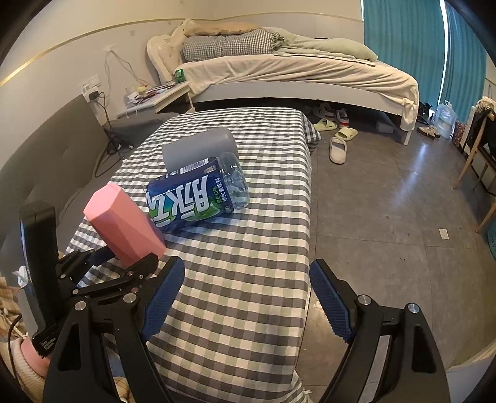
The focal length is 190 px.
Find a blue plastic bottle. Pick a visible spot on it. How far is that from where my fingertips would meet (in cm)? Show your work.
Where the fingertips would meet: pixel (249, 260), depth ~ 12.9 cm
Blue plastic bottle: pixel (209, 188), depth ~ 19.3 cm
Ahead = object depth - fingertip depth = 19.3 - 12.9 = 6.4 cm
Right of the fingertips ~ -4.1 cm
Down from the fingertips ~ -5.7 cm
Total distance = sqrt(ahead**2 + right**2 + down**2) = sqrt(6.4**2 + (-4.1)**2 + (-5.7)**2) = 9.5 cm
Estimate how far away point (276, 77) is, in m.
1.122
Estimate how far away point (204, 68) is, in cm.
118.2
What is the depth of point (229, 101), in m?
1.460
